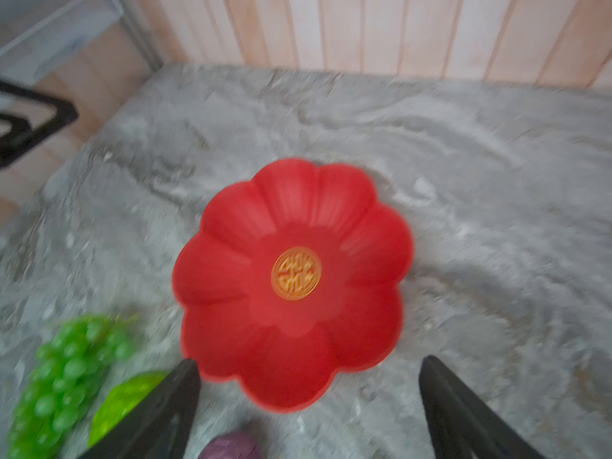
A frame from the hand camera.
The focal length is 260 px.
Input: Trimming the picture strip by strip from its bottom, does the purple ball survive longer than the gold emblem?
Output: No.
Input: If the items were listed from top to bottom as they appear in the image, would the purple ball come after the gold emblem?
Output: Yes.
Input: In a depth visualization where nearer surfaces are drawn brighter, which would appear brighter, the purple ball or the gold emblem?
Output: The purple ball.
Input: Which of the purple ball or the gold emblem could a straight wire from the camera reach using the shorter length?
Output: The purple ball.
